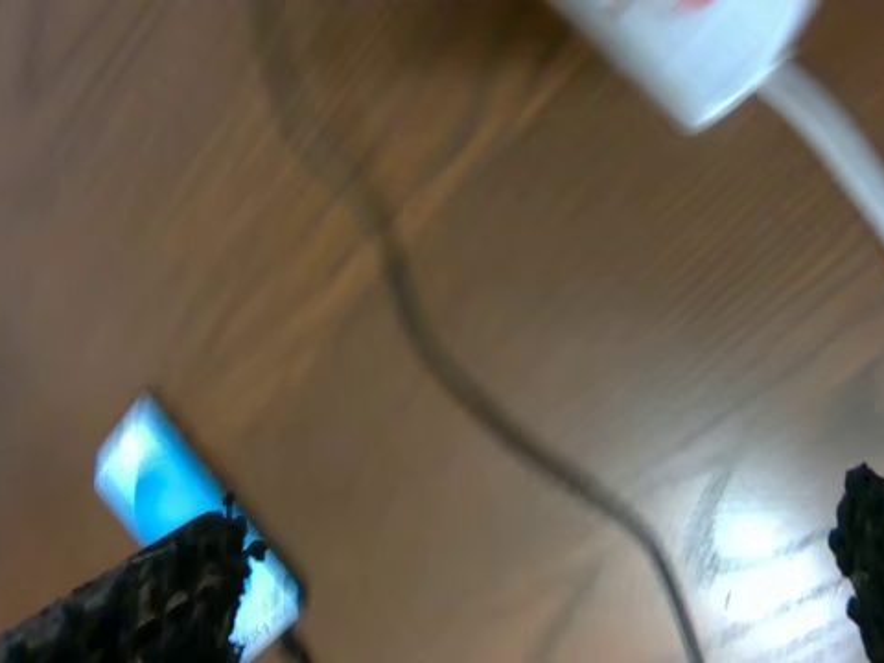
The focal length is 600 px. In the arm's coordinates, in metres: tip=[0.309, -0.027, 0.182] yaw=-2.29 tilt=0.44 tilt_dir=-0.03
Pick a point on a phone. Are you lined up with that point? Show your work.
Phone: at (159, 488)
Going straight down, the gripper lands at: (638, 367)
Offset right in the picture: about -0.288 m
Offset up in the picture: about -0.091 m
Picture right, in the arm's axes = (cos(yaw), sin(yaw)) = (cos(-2.29), sin(-2.29)) = (-0.659, -0.752)
Picture up, in the arm's axes = (-sin(yaw), cos(yaw)) = (0.752, -0.659)
Move = offset right * picture right + offset up * picture up = -0.288 * (-0.659, -0.752) + (-0.091) * (0.752, -0.659) = (0.121, 0.277) m
Goal = tip + move = (0.309, -0.027) + (0.121, 0.277) = (0.430, 0.250) m
Length of the move = sqrt(0.121^2 + 0.277^2) = 0.302 m
Lined up (within 0.02 m)? 0.302 >= 0.02, so no
